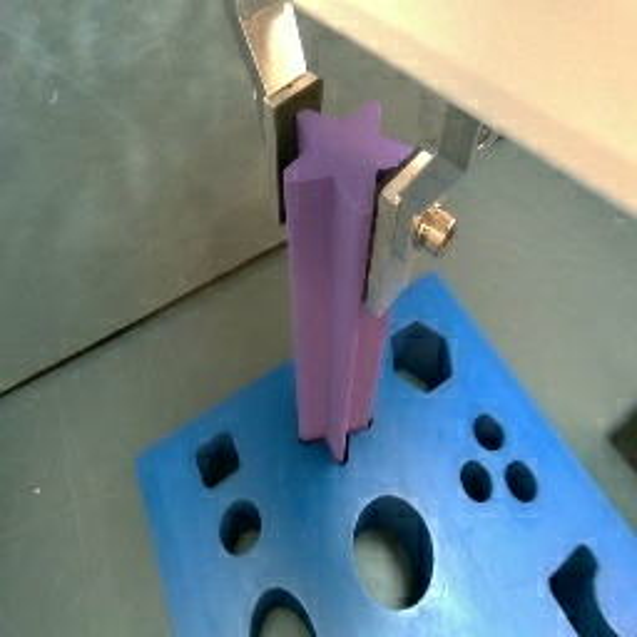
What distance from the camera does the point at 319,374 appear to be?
0.189 m

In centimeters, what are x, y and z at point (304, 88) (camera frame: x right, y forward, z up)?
(-0.2, 13.4, 6.0)

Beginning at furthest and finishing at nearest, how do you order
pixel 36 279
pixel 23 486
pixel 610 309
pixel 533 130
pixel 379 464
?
pixel 610 309, pixel 36 279, pixel 23 486, pixel 379 464, pixel 533 130

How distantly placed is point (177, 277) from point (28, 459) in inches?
5.96

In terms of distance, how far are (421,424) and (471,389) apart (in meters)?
0.041

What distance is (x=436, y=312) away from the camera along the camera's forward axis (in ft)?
0.941

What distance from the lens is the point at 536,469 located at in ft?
0.766

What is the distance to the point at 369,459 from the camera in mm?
236

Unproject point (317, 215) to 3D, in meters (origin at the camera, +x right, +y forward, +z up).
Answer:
(0.002, 0.133, 0.027)

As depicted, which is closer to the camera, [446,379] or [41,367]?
[446,379]

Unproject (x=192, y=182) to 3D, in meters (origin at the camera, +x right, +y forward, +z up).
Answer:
(-0.104, 0.341, 0.091)

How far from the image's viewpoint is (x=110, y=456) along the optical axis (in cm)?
28.5

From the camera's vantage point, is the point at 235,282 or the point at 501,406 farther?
the point at 235,282

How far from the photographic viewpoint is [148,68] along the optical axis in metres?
0.317

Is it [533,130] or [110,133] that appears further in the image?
[110,133]

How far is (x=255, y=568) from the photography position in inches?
8.15

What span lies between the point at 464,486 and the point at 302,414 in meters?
0.114

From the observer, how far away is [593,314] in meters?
0.353

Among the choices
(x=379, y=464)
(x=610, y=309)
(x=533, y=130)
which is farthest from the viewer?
(x=610, y=309)

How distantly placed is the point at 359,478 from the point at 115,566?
0.541ft

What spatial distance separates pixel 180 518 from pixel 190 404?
0.096m

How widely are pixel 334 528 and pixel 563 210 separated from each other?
1.223ft

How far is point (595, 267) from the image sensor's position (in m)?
0.379
